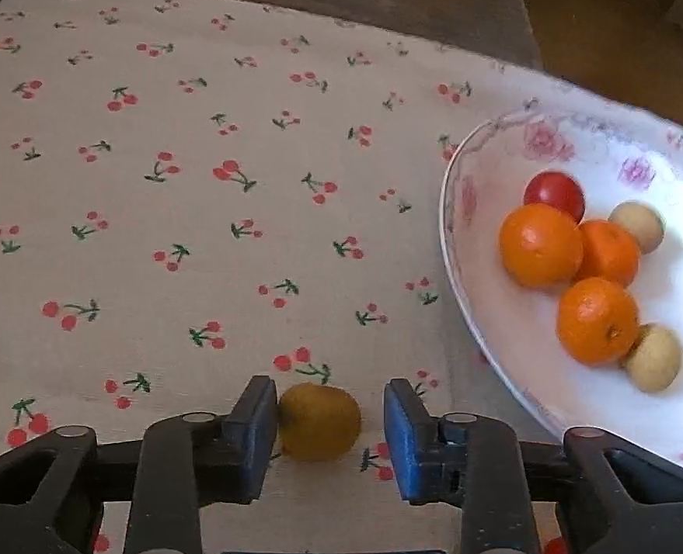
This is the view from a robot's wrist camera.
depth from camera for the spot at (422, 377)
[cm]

about 21 cm

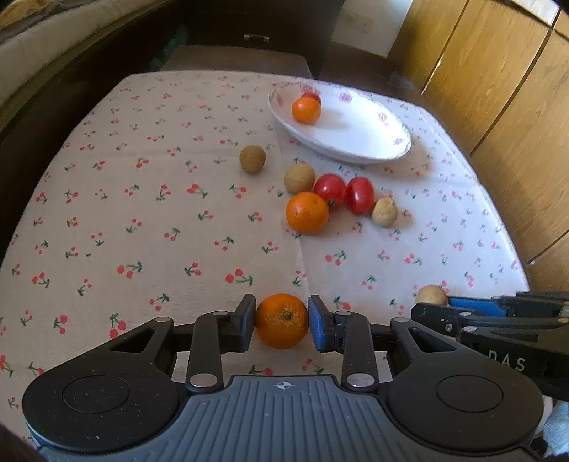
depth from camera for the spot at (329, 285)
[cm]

about 20 cm

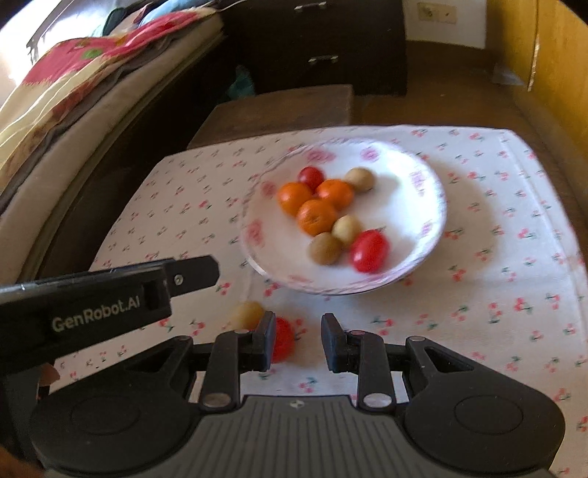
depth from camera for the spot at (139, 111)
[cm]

about 43 cm

